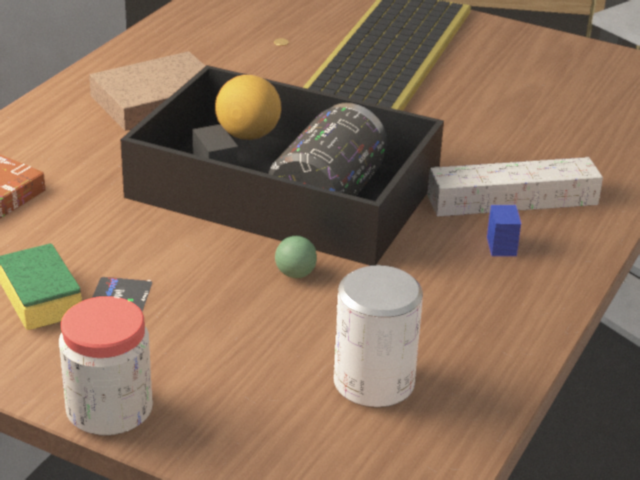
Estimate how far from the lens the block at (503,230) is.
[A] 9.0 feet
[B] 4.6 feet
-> B
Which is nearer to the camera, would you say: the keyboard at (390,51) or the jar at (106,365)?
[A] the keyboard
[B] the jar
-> B
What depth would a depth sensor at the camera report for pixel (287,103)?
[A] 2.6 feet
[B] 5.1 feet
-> B
